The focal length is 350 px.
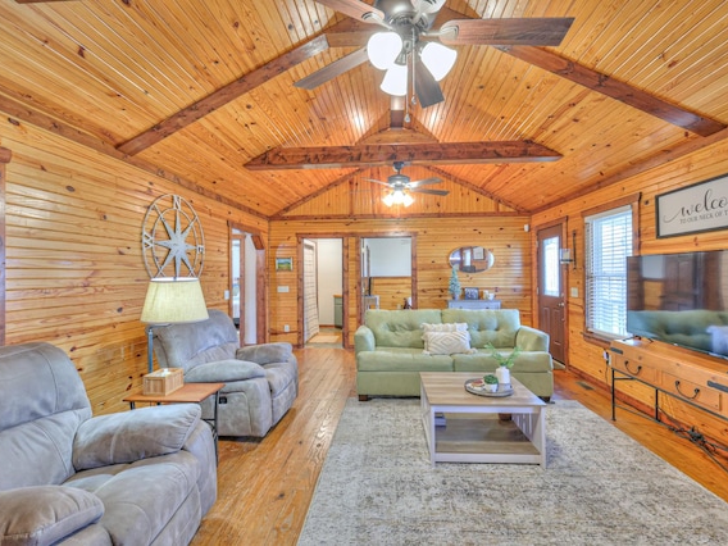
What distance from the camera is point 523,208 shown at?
20.9 ft

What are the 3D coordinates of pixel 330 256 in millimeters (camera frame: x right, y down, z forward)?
(-844, -406, 8941)

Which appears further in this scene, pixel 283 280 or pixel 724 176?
pixel 283 280

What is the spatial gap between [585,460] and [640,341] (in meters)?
1.36

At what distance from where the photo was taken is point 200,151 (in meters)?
3.73

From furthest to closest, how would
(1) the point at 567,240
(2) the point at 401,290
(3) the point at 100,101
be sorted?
(2) the point at 401,290, (1) the point at 567,240, (3) the point at 100,101

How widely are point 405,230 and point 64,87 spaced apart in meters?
5.15

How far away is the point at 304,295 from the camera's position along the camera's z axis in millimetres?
6919

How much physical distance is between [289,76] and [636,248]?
12.8ft

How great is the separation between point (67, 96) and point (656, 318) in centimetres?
480

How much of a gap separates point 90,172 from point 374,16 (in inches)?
101

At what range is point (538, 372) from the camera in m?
3.73

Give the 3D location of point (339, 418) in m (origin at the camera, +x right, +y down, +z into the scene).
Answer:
(-0.24, 1.43, 3.46)

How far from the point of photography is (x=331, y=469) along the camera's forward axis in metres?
2.52

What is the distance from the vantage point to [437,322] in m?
4.59

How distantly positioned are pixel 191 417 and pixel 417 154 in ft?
11.9

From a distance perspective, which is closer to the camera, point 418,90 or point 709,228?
point 418,90

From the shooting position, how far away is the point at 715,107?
249 centimetres

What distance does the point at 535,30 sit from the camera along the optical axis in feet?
5.30

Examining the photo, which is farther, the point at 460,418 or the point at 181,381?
the point at 460,418

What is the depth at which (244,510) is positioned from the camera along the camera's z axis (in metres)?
2.15

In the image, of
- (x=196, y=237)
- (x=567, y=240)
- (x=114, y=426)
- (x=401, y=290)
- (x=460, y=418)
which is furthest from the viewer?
(x=401, y=290)

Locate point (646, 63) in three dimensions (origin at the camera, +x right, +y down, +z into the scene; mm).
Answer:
(1933, -1431, 2366)
